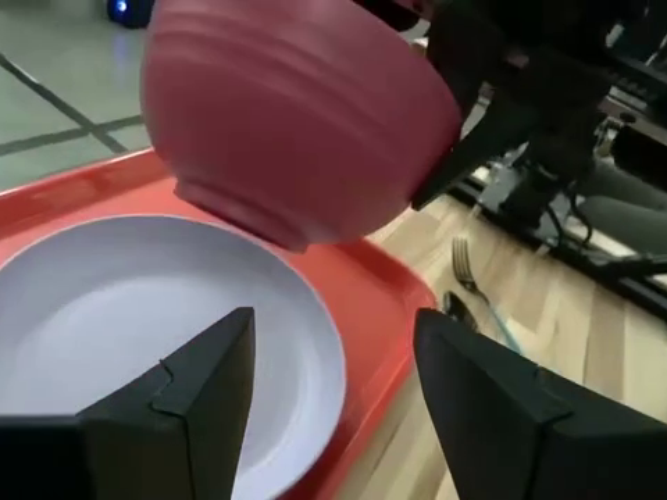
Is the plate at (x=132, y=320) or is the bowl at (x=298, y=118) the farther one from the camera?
plate
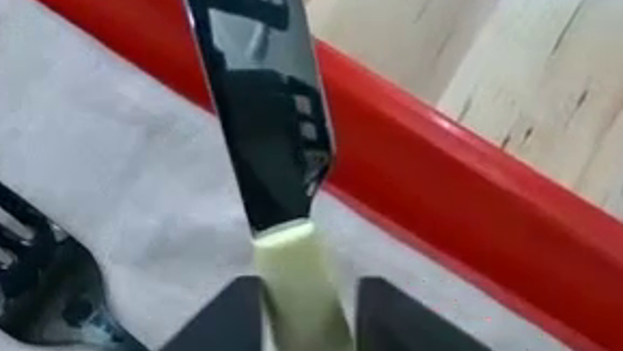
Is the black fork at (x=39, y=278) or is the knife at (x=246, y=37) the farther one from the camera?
black fork
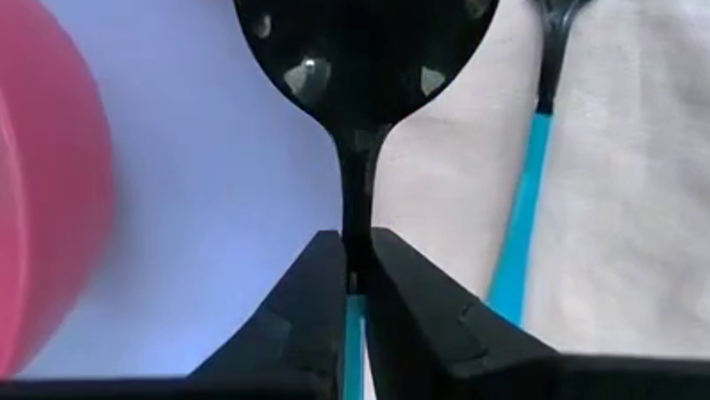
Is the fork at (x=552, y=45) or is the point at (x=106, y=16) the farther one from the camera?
point at (x=106, y=16)
